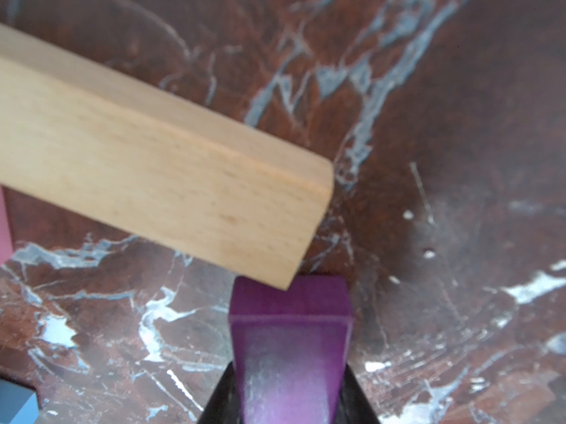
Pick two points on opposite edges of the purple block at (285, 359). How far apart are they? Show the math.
Real size: about 2.9 cm
Edges: (234, 361), (346, 358)
Size in pixels = sqrt((346 - 234)^2 + (361 - 358)^2) = 112 px
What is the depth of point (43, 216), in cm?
7.9
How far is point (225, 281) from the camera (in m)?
0.08
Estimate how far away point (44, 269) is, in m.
0.09
